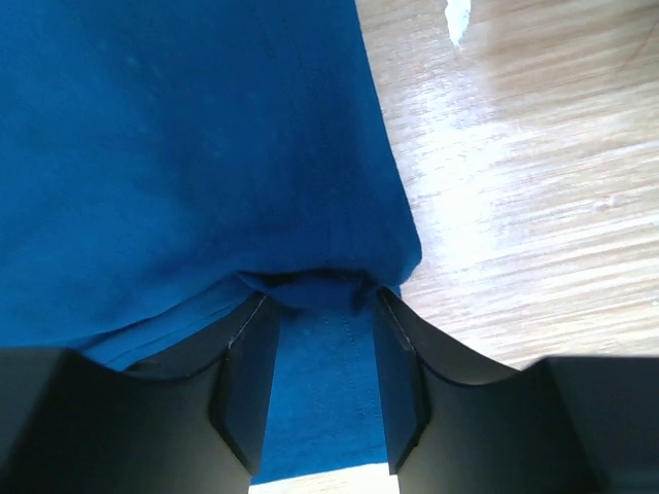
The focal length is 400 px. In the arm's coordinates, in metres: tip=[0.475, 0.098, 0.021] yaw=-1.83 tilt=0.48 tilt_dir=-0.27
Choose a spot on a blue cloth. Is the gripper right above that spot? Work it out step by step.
Blue cloth: at (196, 154)
Going straight down, the gripper lands at: (323, 295)
Offset right in the picture ~ -0.041 m
Offset up in the picture ~ 0.051 m
Picture right, in the arm's axes = (cos(yaw), sin(yaw)) = (cos(-1.83), sin(-1.83)) = (-0.256, -0.967)
Picture up, in the arm's axes = (-sin(yaw), cos(yaw)) = (0.967, -0.256)
Move = offset right * picture right + offset up * picture up = -0.041 * (-0.256, -0.967) + 0.051 * (0.967, -0.256) = (0.060, 0.027) m
Goal = tip + move = (0.475, 0.098) + (0.060, 0.027) = (0.535, 0.125) m
Length of the move = sqrt(0.060**2 + 0.027**2) = 0.066 m
Lined up (within 0.02 m)? 0.066 >= 0.02, so no
